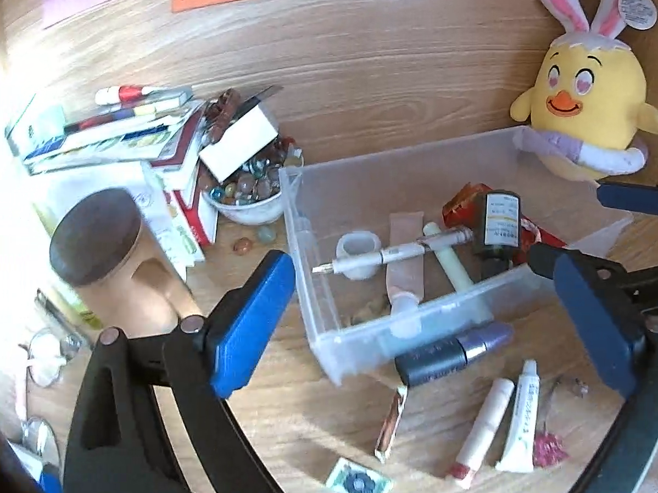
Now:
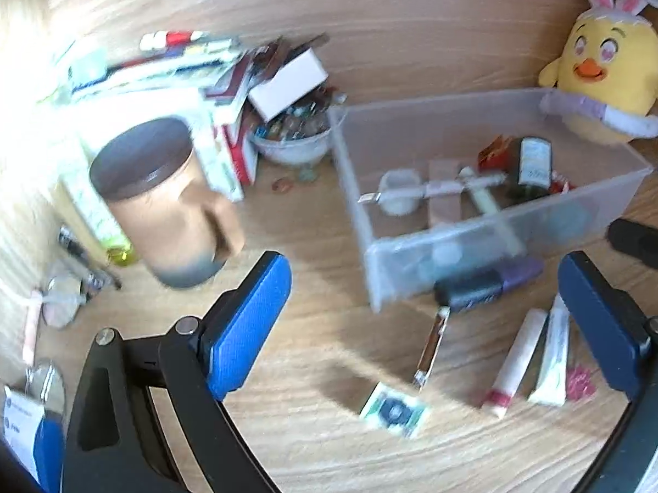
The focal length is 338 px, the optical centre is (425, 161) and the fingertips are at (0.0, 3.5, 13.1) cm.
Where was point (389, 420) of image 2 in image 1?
[352, 492]
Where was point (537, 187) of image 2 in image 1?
[505, 246]
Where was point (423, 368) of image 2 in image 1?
[381, 448]
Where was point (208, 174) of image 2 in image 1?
[163, 244]
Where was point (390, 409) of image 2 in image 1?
[353, 482]
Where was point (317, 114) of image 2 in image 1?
[272, 171]
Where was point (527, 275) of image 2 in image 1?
[492, 343]
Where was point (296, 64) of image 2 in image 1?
[246, 121]
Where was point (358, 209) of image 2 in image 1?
[307, 291]
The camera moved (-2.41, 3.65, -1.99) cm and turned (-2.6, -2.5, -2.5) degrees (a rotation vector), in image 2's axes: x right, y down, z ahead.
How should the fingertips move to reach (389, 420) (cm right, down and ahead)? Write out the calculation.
Same point in image 1: (352, 492)
Lens distortion: too large to triangulate
Estimated depth: about 14.9 cm
Right of the camera: about -2.0 cm
Down from the camera: about 14.7 cm
From the fingertips = (right, down, depth) - fingertips = (-2.0, 14.7, 14.9) - (0.0, 3.5, 13.1) = (-2.0, 11.2, 1.8) cm
Between the fingers? no
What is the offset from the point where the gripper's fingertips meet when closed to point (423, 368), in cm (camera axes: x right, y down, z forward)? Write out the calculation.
Same point in image 1: (381, 448)
Lens distortion: too large to triangulate
Estimated depth: about 16.6 cm
Right of the camera: about -0.1 cm
Down from the camera: about 11.7 cm
From the fingertips = (right, down, depth) - fingertips = (-0.1, 11.7, 16.6) - (0.0, 3.5, 13.1) = (-0.1, 8.2, 3.5) cm
Between the fingers? no
